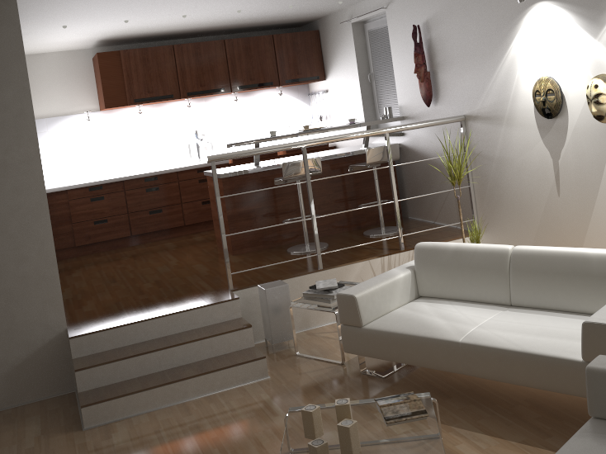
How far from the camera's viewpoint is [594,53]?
469 cm

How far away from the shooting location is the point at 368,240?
678 centimetres

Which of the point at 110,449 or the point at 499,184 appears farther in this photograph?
the point at 499,184

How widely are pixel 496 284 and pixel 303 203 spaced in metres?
2.54

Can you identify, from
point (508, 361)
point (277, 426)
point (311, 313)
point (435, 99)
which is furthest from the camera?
point (435, 99)

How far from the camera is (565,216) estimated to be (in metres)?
5.35

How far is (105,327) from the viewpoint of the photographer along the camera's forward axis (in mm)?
5165

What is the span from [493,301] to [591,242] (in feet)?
3.51

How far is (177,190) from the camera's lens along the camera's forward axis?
8.42m

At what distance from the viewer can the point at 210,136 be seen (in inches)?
359

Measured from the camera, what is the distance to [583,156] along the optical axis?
16.5 feet

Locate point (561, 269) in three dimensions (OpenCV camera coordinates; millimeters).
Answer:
(1505, 242, 4280)

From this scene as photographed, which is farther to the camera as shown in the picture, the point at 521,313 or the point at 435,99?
the point at 435,99

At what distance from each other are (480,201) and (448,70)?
1.20 meters

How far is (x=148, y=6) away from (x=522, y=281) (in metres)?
3.77

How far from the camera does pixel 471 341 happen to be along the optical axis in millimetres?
4086

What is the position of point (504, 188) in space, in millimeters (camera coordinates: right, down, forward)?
(1663, -318, 5955)

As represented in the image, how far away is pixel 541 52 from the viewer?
5168 millimetres

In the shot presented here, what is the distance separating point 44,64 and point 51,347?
431 centimetres

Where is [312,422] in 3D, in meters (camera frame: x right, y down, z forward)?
(0.04, 0.89, 3.50)

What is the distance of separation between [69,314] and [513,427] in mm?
3391

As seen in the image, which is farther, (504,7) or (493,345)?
(504,7)

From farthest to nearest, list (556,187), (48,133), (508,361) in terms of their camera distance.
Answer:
(48,133)
(556,187)
(508,361)
